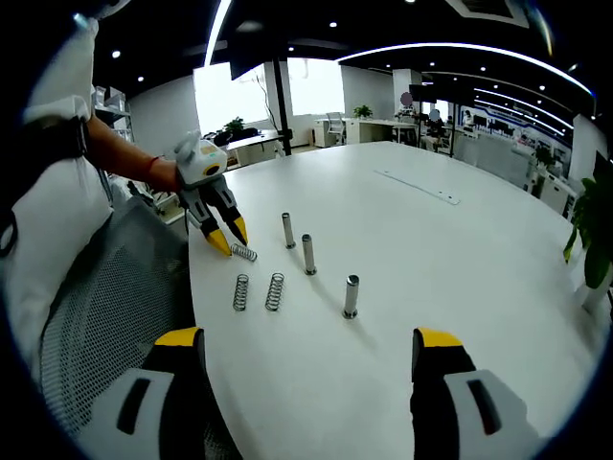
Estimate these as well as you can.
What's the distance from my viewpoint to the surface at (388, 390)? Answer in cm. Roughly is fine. ~14cm
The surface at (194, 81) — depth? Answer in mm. ~2812mm
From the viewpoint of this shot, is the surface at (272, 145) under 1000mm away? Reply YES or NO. NO
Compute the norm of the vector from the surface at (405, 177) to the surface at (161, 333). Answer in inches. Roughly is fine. ~27in
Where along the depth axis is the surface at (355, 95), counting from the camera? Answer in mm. ~4612mm
